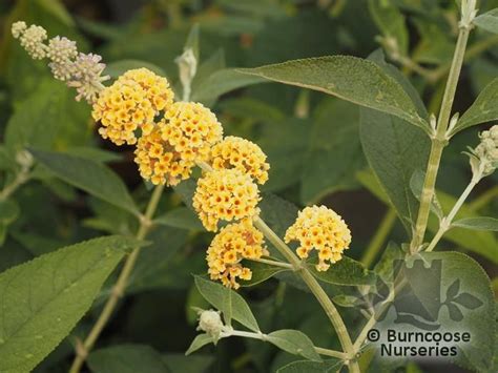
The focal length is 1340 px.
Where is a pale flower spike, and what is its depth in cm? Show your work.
Location: (63, 60)
Endpoints: (13, 23), (103, 88)
Size in pixels = √((103 − 13)² + (88 − 23)²) = 111 px
Real size ≈ 3.9 cm
Depth = focal length × real size / size in pixels = 1340 × 3.9 / 111 = 47.1 cm
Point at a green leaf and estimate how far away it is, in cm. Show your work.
Location: (347, 83)
Endpoints: (240, 70), (427, 123)
Size in pixels = √((427 − 240)² + (123 − 70)²) = 194 px
Real size ≈ 6.8 cm
Depth = focal length × real size / size in pixels = 1340 × 6.8 / 194 = 47.0 cm
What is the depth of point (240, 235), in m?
0.470
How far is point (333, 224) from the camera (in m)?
0.464
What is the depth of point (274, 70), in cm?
46.0
